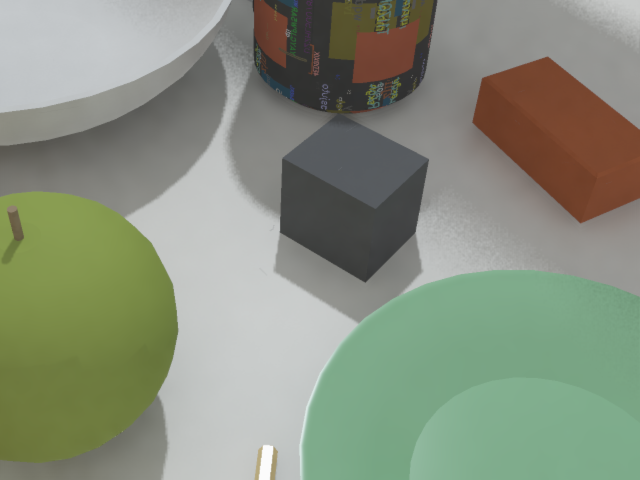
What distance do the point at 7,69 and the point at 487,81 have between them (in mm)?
206

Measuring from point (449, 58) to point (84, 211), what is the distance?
0.23m

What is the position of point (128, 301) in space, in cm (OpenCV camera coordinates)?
(-5.0, 1.6, 24.0)

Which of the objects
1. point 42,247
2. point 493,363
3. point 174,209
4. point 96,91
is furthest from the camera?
point 174,209

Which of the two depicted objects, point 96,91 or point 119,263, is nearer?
point 119,263

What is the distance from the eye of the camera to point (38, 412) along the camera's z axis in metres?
0.23

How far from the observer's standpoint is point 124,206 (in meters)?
0.35

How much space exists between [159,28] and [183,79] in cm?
2.9

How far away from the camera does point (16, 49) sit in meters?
0.41

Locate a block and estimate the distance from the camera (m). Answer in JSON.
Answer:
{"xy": [562, 137], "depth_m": 0.353}

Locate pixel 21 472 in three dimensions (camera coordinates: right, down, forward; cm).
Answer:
(-8.8, 6.8, 26.9)

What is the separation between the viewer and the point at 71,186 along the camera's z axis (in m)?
0.36

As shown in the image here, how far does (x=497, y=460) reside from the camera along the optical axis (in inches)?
10.88

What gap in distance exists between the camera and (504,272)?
0.31 meters

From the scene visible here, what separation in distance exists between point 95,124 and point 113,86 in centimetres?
2.6

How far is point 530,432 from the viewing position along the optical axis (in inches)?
11.18

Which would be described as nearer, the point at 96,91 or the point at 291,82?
the point at 96,91

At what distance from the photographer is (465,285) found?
30.5 cm
